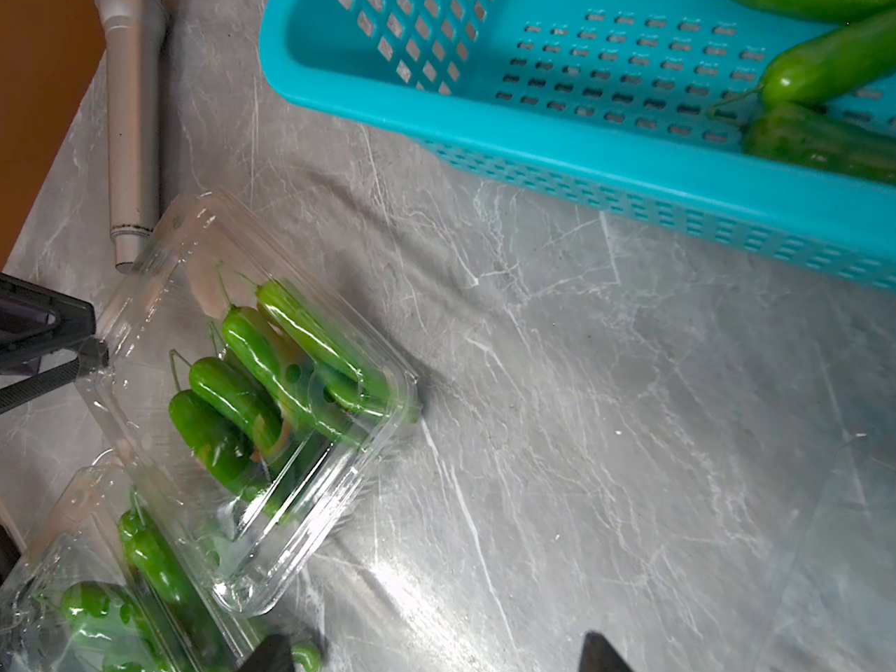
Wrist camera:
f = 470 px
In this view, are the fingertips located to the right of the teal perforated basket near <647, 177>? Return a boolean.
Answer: False
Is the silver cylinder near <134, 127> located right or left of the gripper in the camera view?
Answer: left
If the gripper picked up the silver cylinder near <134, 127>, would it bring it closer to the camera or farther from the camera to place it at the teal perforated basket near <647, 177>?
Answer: closer
